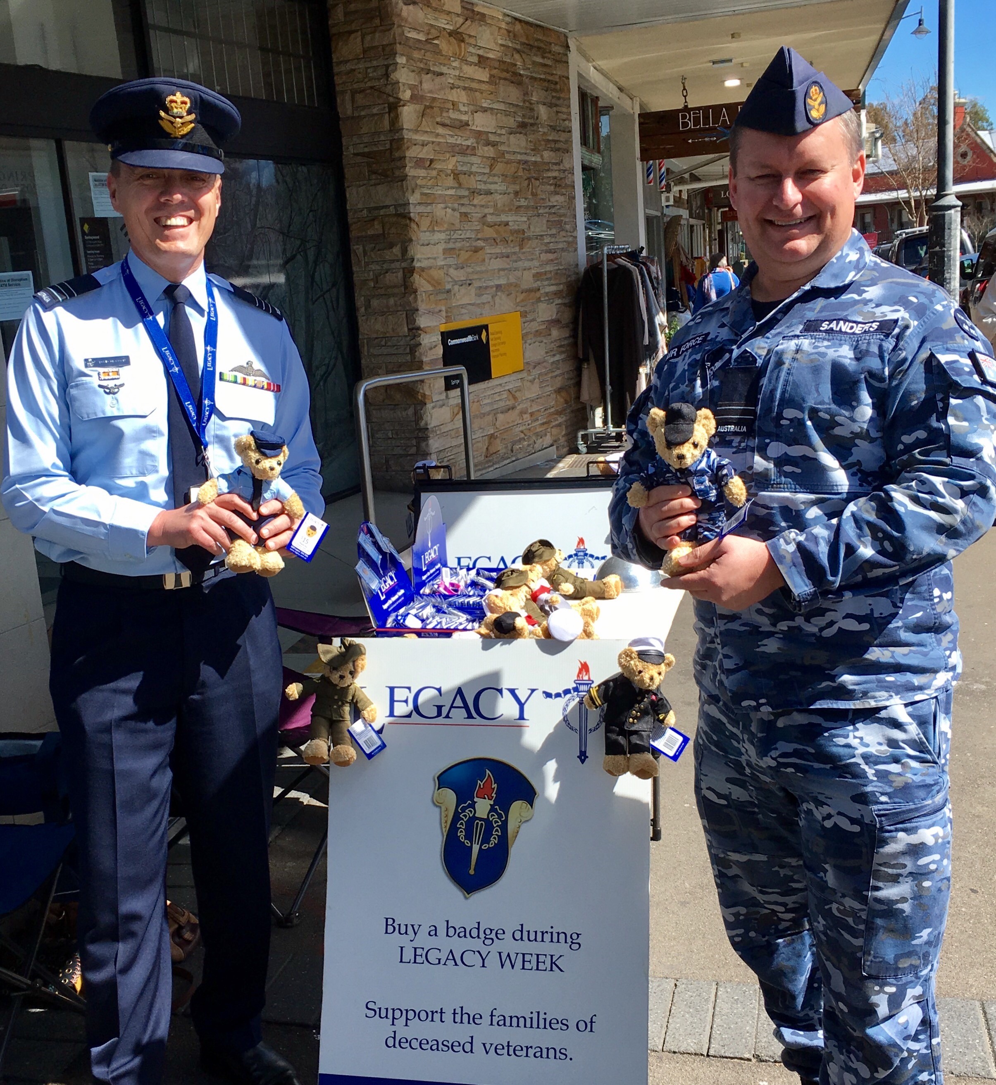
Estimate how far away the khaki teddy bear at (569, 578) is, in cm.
255.9
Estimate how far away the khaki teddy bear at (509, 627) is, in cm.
227.0
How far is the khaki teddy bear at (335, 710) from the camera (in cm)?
219.5
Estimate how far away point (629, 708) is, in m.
2.061
